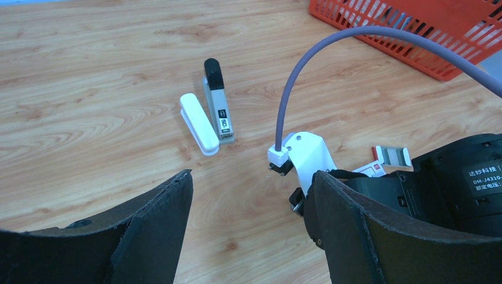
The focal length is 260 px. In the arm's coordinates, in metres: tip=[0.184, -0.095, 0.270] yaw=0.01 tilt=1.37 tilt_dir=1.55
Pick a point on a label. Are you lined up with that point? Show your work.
Label: at (483, 174)
Spot straight below the gripper: (230, 237)
Error right in the image: about 0.149 m
Error up in the image: about 0.005 m
Image right, in the arm's axes = (cos(yaw), sin(yaw)) = (cos(0.01), sin(0.01)) = (1.000, 0.010)
Image up, in the arm's axes = (-sin(yaw), cos(yaw)) = (-0.010, 1.000)
Move = error right * image right + error up * image up = 0.149 * (1.000, 0.010) + 0.005 * (-0.010, 1.000) = (0.149, 0.006) m
Goal = tip + move = (0.184, -0.095) + (0.149, 0.006) = (0.333, -0.089) m
Distance to move = sqrt(0.149^2 + 0.006^2) = 0.149 m
Lined up (within 0.02 m)? 0.149 >= 0.02, so no
